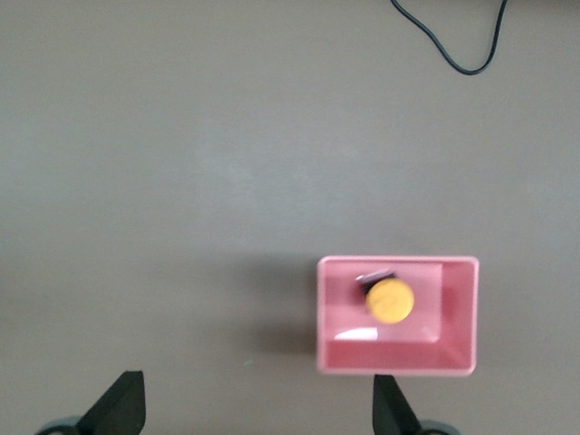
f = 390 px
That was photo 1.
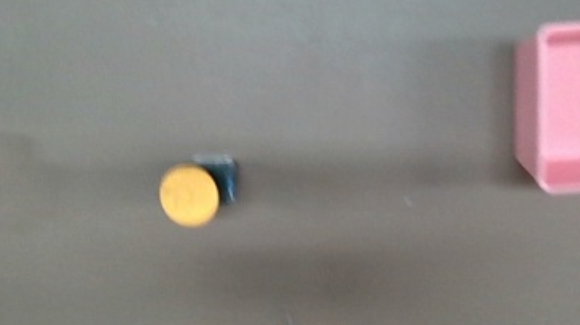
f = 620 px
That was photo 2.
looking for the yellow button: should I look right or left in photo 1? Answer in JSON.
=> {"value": "right"}
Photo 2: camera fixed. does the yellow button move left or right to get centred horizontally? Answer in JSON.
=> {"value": "right"}
